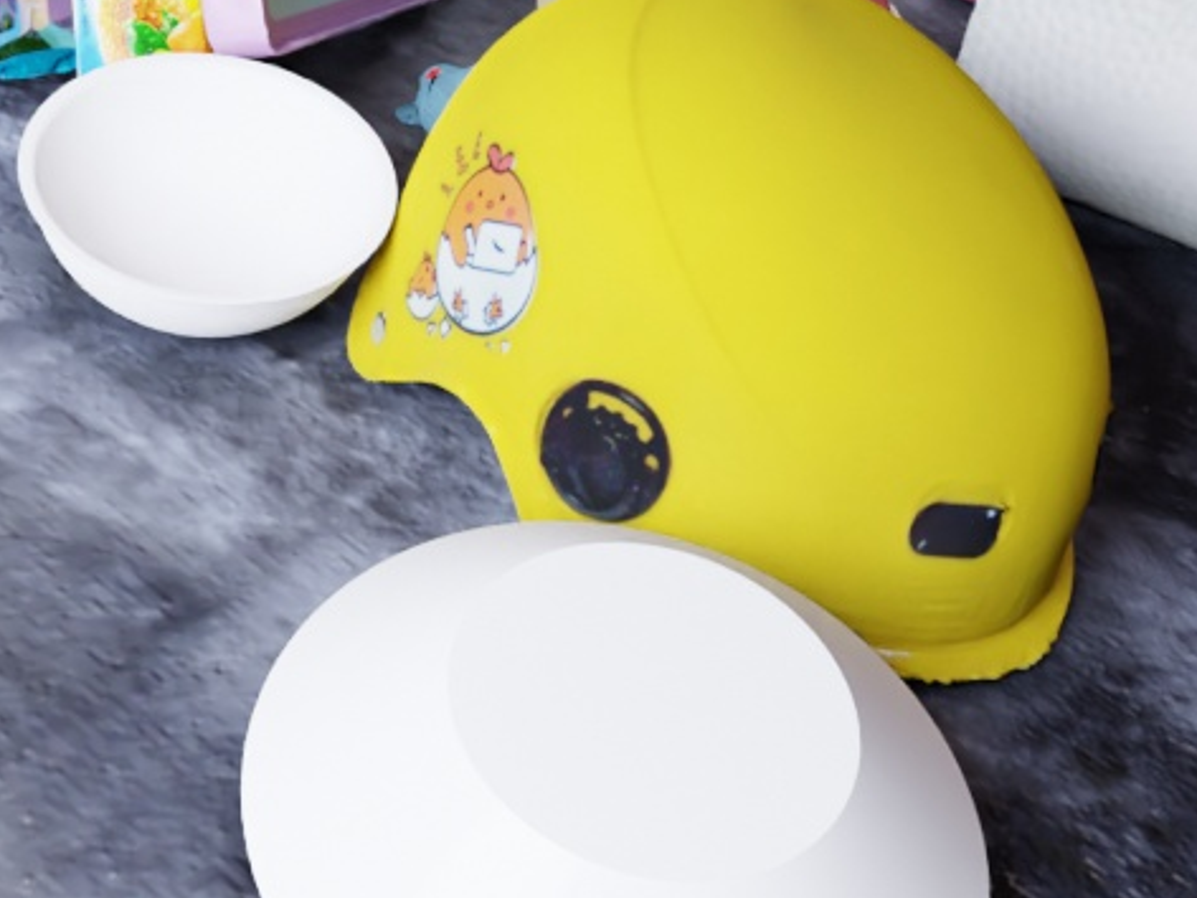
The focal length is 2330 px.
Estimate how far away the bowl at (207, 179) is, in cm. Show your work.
Opposite edges: (19, 188), (397, 188)
Actual size ≈ 11.3 cm
Apparent size = 397 − 19 = 378 px
Distance from the camera = focal length × actual size / apparent size = 2330 × 11.3 / 378 = 69.7 cm
